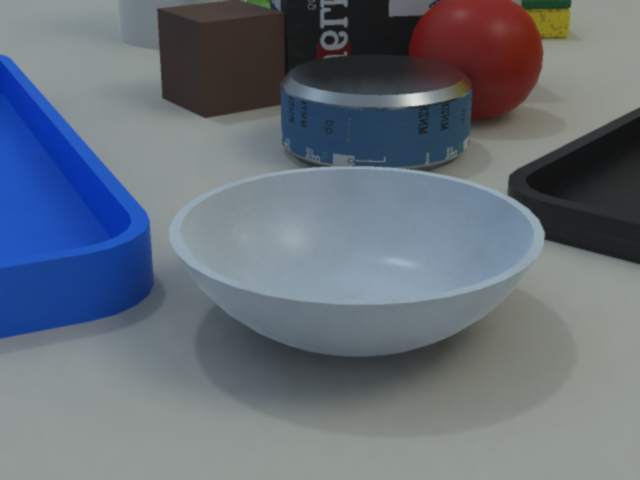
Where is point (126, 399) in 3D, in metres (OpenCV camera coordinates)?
(-0.051, 0.042, 0.284)

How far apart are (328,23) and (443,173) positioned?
0.132 m

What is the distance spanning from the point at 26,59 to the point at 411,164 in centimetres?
31.5

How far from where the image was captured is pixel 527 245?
312 millimetres

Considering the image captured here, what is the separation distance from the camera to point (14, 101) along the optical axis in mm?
538

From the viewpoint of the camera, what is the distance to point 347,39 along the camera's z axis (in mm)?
554

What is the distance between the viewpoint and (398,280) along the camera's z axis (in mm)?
345

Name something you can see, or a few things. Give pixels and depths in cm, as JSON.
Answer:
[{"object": "can", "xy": [376, 112], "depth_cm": 44.0}]

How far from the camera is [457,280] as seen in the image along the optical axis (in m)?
0.337

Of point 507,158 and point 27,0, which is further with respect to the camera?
point 27,0

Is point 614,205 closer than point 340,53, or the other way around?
point 614,205

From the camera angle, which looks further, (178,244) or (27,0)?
(27,0)

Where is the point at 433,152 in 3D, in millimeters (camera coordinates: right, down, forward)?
(48, -37, 453)

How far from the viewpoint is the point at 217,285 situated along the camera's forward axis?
0.284 metres

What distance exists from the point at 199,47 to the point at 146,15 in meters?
0.172

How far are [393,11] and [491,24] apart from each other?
71 mm

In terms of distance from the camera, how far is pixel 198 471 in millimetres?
254

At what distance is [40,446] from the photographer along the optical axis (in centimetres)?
26.4
